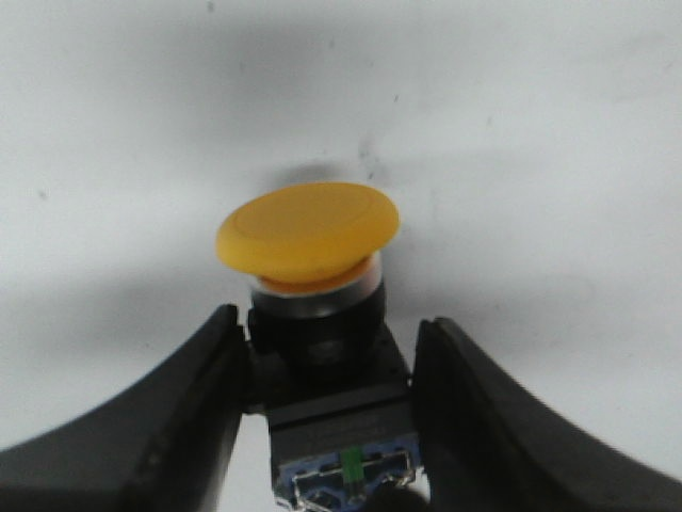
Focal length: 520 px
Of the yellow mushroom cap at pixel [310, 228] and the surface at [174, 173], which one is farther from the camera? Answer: The surface at [174, 173] is further away.
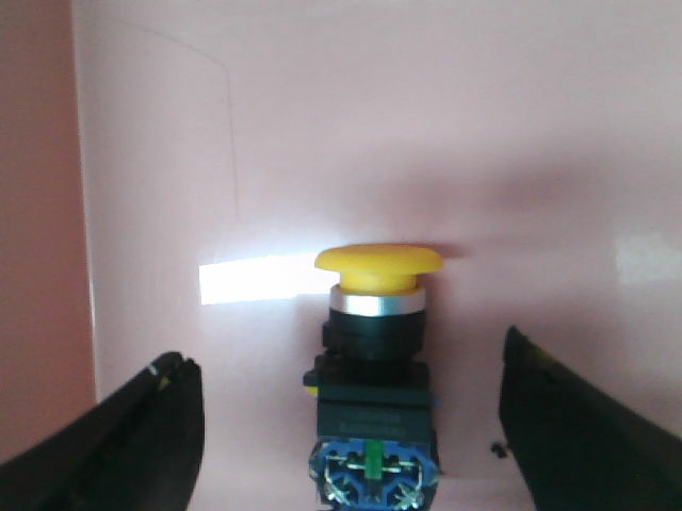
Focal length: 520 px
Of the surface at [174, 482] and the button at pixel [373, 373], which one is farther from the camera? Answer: The button at pixel [373, 373] is further away.
